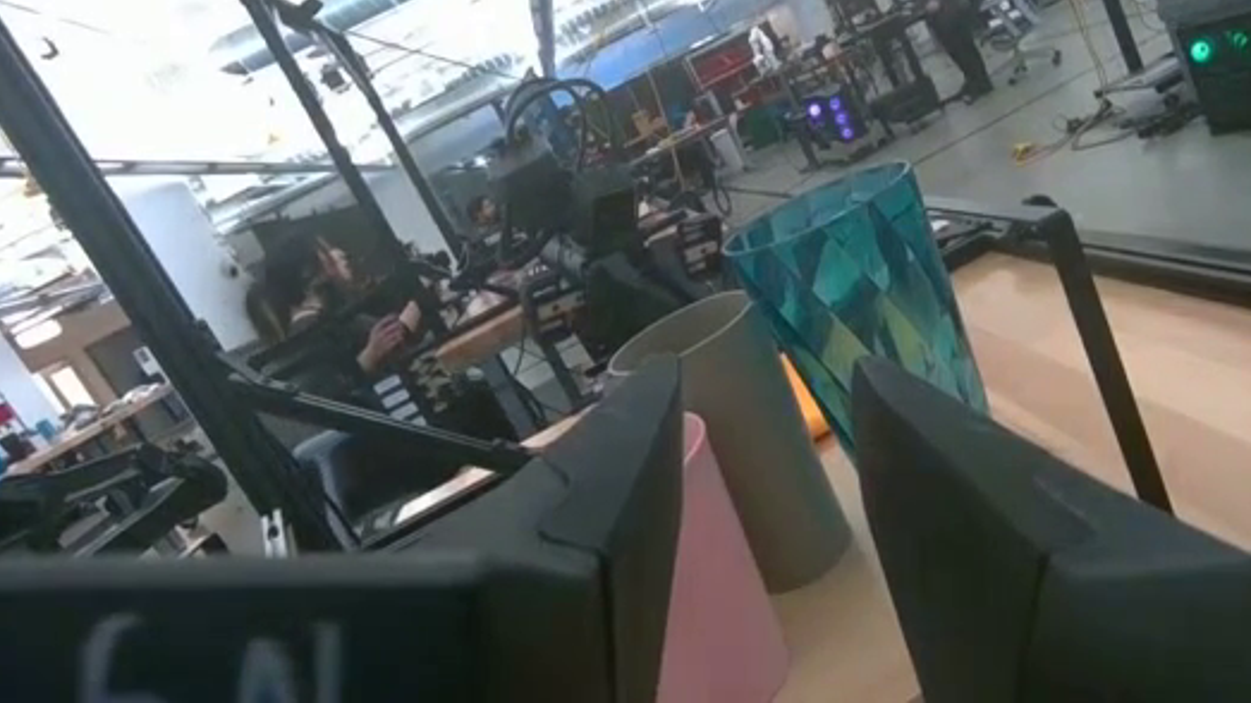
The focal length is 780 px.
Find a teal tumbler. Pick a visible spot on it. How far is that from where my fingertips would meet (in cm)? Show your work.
Where the fingertips would meet: pixel (779, 405), depth ≈ 10.9 cm
Teal tumbler: pixel (835, 261), depth ≈ 30.7 cm
Ahead = object depth − fingertip depth = 30.7 − 10.9 = 19.8 cm
Right of the fingertips ≈ 4.1 cm
Down from the fingertips ≈ -2.3 cm
Straight-line distance = √(ahead² + right² + down²) = √(19.8² + 4.1² + (-2.3)²) = 20.4 cm
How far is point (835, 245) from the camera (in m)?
0.305
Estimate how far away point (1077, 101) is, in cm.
415.2
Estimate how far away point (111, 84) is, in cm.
371.4
